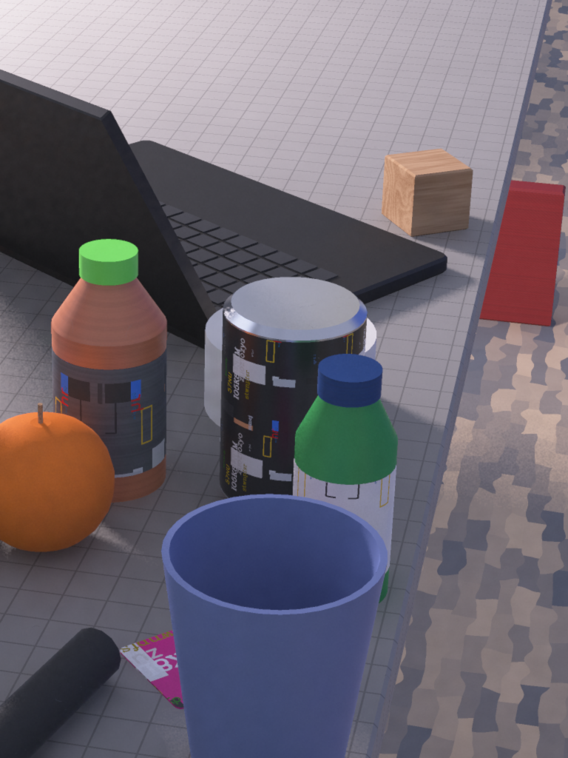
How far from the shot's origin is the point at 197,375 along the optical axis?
1.113 meters

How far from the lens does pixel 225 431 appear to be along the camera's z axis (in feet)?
3.157

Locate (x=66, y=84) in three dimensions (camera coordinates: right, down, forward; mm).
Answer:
(-190, -257, 1614)

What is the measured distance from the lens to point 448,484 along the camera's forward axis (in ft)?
8.925

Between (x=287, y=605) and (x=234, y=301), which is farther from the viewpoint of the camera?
(x=234, y=301)

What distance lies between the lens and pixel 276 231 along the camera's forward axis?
1.293m

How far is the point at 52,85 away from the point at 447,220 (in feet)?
1.475

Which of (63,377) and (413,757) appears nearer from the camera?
(63,377)

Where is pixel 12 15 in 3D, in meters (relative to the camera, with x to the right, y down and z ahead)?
(-0.266, -0.355, 1.804)

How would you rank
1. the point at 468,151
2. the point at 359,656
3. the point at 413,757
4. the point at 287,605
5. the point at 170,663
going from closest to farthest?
the point at 359,656 → the point at 287,605 → the point at 170,663 → the point at 468,151 → the point at 413,757

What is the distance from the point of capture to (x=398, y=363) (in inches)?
44.75

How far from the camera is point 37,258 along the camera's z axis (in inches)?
48.60

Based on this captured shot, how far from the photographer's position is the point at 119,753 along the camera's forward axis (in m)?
0.787

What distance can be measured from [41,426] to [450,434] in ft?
0.928

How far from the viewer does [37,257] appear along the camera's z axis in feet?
4.046

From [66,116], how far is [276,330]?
196 millimetres

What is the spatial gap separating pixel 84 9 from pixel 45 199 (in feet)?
2.437
